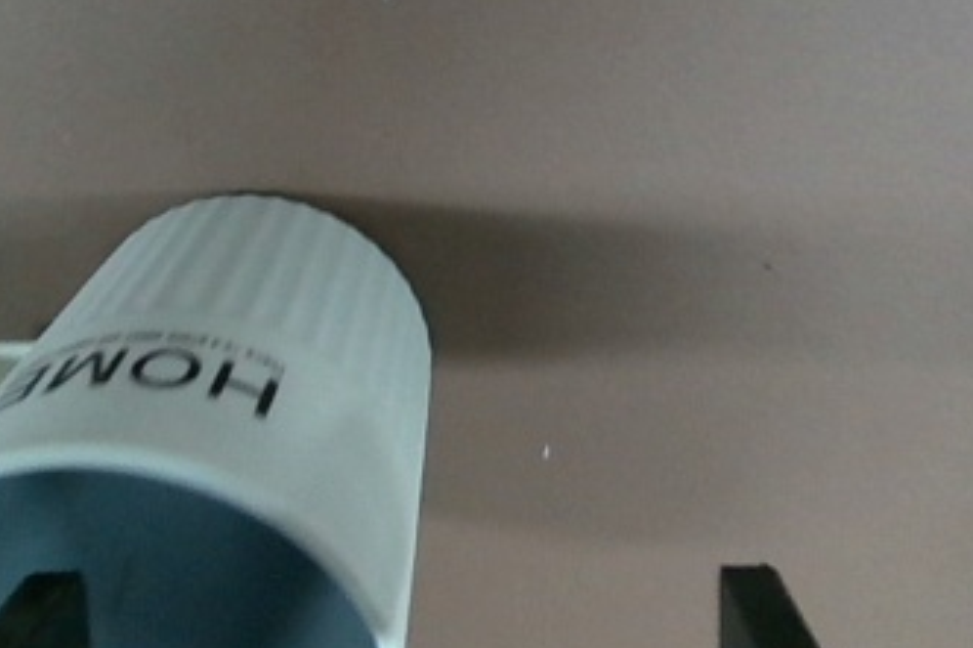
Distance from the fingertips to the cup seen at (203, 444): 3.6 centimetres.
